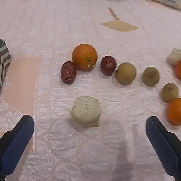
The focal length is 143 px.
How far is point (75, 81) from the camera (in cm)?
18.0
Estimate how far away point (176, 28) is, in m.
0.291
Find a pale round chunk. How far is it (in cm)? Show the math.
Pixel: (86, 115)
Edge pixels: (71, 108), (101, 114)
Span in pixels = √((101 - 71)² + (114 - 108)²) = 31 px
Real span ≈ 3.0 cm
Distance from the camera = focal length × real span / span in pixels = 143 × 3.0 / 31 = 13.8 cm
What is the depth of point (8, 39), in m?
0.226
